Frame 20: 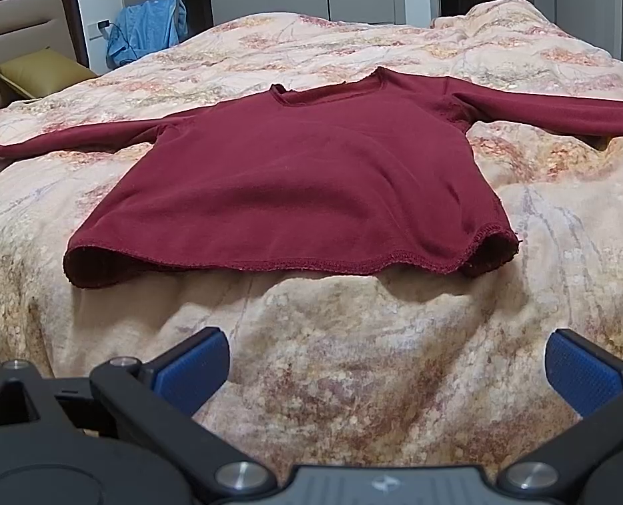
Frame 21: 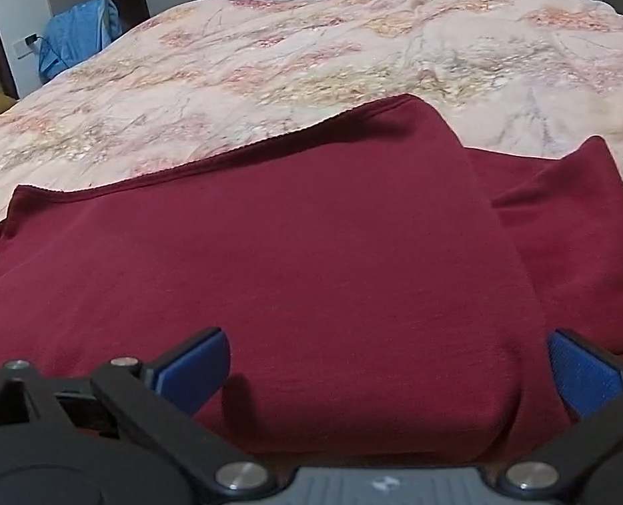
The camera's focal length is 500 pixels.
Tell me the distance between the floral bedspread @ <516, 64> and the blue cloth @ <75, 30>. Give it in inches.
105.5 inches.
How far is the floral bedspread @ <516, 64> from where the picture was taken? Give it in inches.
17.7 inches.
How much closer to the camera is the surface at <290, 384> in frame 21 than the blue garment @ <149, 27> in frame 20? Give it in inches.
100.7 inches.
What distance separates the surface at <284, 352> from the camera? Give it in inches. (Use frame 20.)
12.1 inches.
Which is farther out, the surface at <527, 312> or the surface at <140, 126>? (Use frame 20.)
The surface at <140, 126>.
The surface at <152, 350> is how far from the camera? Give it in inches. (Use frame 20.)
13.1 inches.
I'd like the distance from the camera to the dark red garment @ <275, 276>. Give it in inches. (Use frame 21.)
7.9 inches.
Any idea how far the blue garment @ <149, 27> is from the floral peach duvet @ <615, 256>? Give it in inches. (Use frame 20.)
119.9 inches.
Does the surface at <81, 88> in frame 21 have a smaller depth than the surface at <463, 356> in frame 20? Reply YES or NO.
NO.
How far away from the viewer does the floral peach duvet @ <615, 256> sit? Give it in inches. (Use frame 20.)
10.8 inches.
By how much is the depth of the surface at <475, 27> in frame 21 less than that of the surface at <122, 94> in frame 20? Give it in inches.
20.0 inches.
